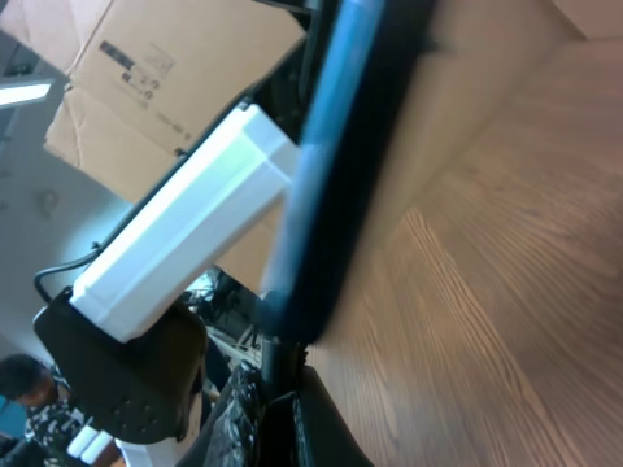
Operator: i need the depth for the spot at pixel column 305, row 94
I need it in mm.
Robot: 209 mm
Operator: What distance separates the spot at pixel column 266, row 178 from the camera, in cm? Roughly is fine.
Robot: 23 cm
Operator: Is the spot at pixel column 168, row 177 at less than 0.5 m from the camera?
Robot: yes
